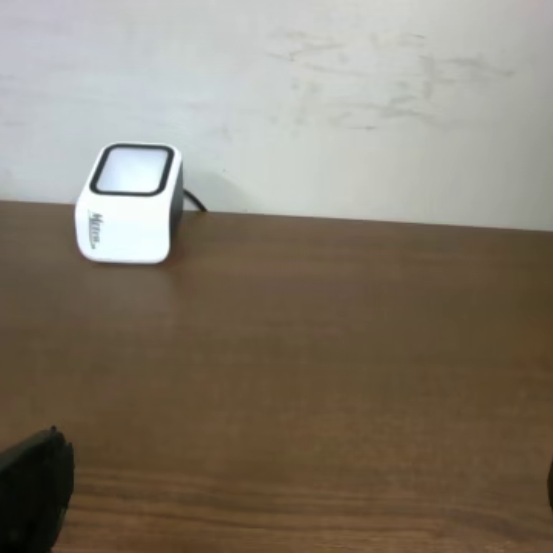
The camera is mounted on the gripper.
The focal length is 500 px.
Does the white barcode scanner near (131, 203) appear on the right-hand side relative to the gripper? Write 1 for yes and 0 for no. 0
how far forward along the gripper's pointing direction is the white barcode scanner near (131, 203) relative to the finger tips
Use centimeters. Roughly 38.9 cm.
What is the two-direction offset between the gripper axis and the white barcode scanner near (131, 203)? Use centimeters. 17.3 cm left; 6.4 cm down.
